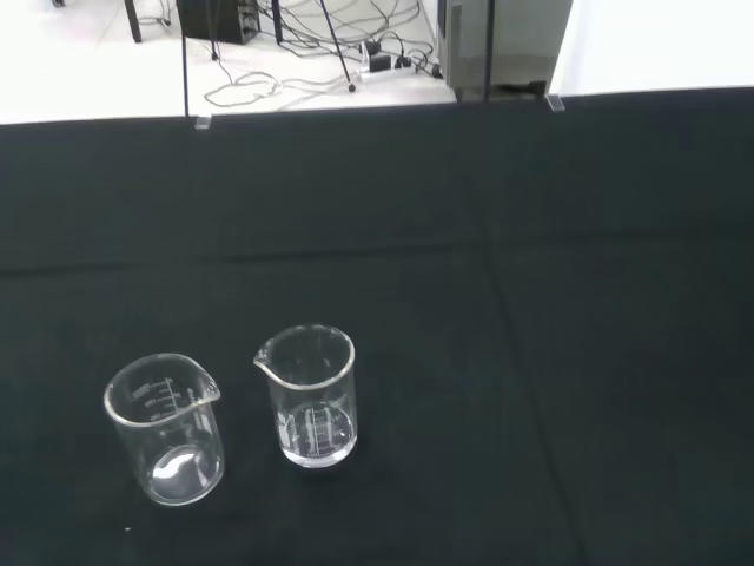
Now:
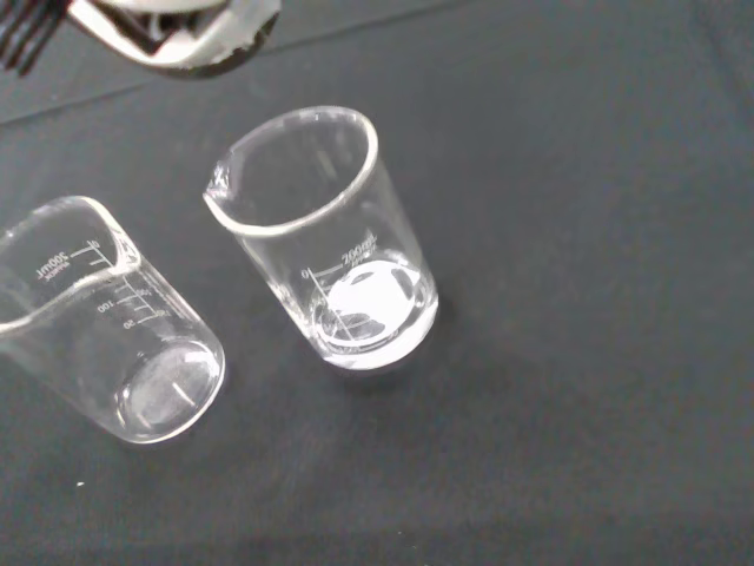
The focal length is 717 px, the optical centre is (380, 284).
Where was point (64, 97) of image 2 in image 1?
[67, 258]
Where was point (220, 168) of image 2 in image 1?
[264, 350]
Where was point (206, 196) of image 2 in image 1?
[257, 361]
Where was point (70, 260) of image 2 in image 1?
[150, 388]
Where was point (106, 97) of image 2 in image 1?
[105, 266]
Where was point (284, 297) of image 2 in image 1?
[285, 423]
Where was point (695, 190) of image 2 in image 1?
[487, 392]
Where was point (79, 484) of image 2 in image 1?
[127, 528]
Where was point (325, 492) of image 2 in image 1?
[292, 535]
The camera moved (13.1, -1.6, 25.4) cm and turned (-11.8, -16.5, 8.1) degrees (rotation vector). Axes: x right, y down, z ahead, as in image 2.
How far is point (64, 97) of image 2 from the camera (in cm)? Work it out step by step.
Match in image 1: (67, 258)
Lens distortion: small
Corrected for the turn = (67, 258) rotated by (11.8, 16.5, -8.1) degrees = (276, 143)
Disparity in x = 276 − 64 = 212 px
Pixels from centre = 276 − 380 = -104 px
Depth = (focal length × move right − pixels from centre × move ahead) / disparity = (717 × 13.1 − (-104) × 25.4) / 212 = (9392.7 − (-2641.6)) / 212 = 12034.3 / 212 = 56.8 cm
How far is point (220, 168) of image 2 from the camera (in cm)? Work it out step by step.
Match in image 1: (264, 350)
Lens distortion: small
Corrected for the turn = (264, 350) rotated by (11.8, 16.5, -8.1) degrees = (472, 202)
Disparity in x = 472 − 220 = 252 px
Pixels from centre = 472 − 380 = 92 px
Depth = (focal length × move right − pixels from centre × move ahead) / disparity = (717 × 13.1 − 92 × 25.4) / 252 = (9392.7 − 2336.8) / 252 = 7055.9 / 252 = 28.0 cm
